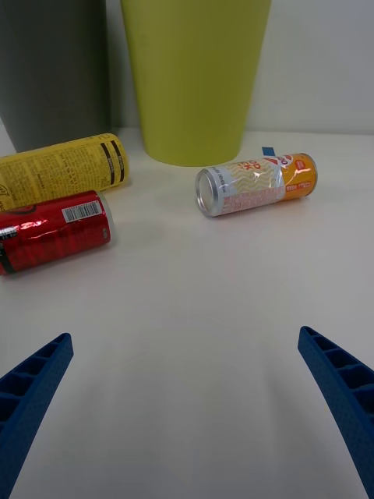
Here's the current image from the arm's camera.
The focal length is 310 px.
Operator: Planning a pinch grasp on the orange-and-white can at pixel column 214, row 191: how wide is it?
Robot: ~5.1 centimeters
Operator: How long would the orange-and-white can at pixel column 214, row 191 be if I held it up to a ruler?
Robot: ~13.8 centimeters
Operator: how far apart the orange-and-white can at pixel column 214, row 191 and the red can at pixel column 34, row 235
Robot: ~17.2 centimeters
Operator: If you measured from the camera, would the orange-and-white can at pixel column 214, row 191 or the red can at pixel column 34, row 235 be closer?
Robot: the red can
